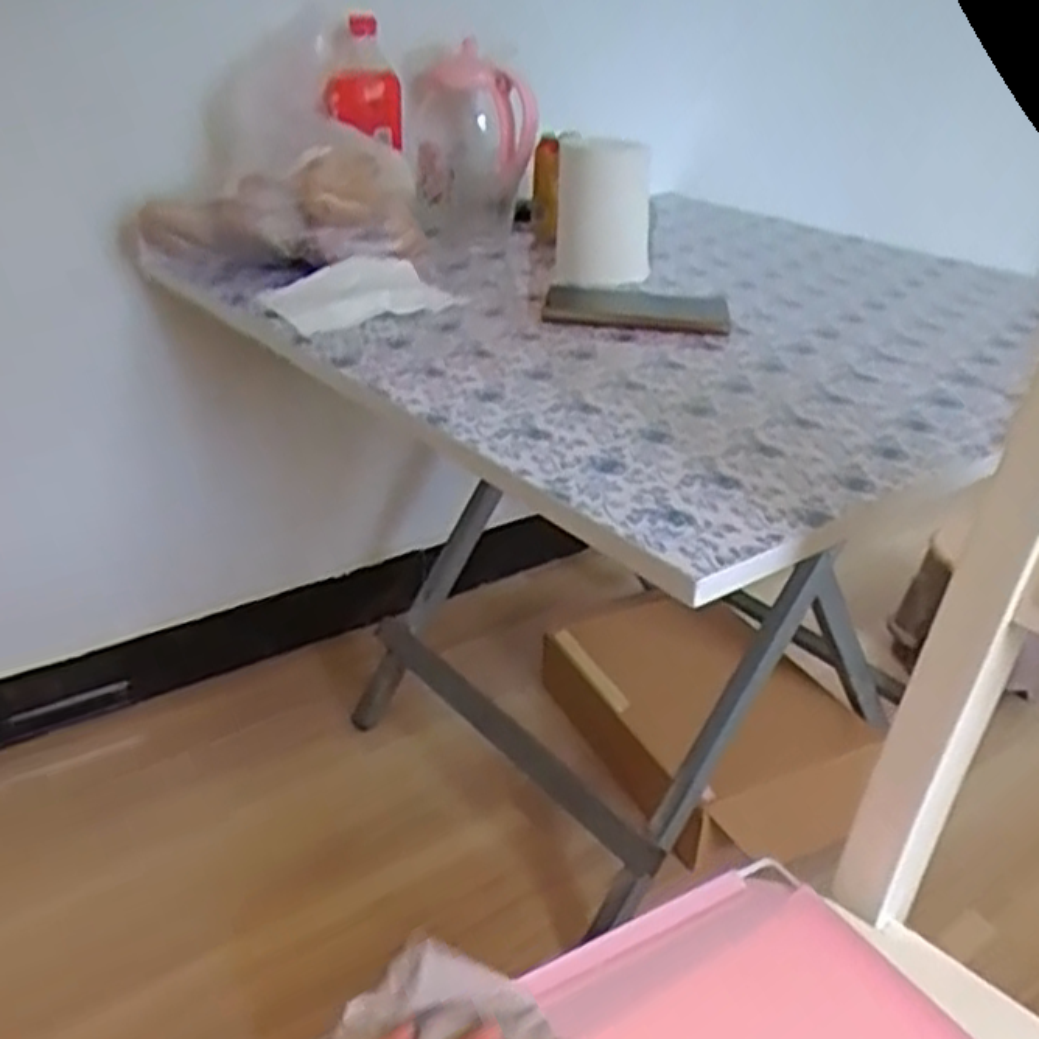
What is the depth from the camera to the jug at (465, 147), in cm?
106.9
